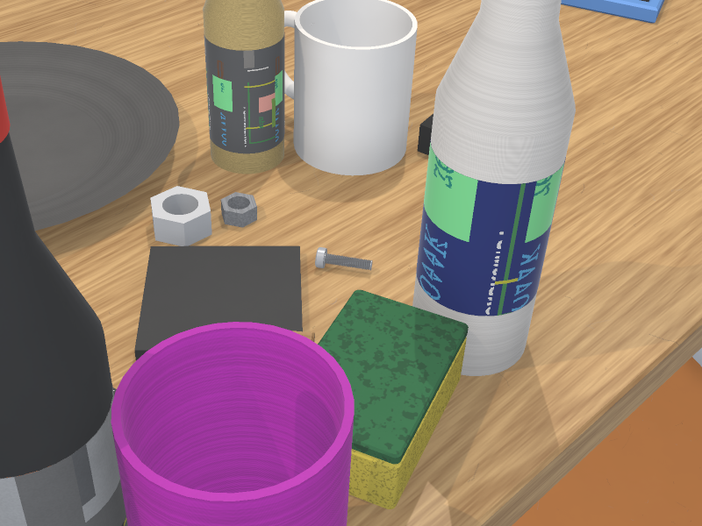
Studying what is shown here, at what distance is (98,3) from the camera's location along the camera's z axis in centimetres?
79.8

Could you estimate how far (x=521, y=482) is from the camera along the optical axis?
44.1 cm

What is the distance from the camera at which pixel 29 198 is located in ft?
1.911

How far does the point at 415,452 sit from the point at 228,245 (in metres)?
0.188

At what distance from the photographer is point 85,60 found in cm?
68.9

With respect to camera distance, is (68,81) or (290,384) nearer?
(290,384)

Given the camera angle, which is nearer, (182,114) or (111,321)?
(111,321)

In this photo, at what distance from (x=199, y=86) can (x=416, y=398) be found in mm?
357

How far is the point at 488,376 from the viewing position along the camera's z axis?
0.491 m

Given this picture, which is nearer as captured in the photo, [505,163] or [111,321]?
[505,163]

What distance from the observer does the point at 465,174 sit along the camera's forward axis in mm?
421

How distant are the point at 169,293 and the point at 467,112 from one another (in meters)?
0.197

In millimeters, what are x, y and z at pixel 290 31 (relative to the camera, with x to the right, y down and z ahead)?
(-47, -180, 774)

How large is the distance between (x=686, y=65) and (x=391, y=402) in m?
0.462

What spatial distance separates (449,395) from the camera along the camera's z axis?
471 mm

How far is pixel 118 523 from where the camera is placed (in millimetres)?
337

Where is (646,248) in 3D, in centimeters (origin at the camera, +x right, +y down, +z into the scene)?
(17.2, -0.8, 57.7)
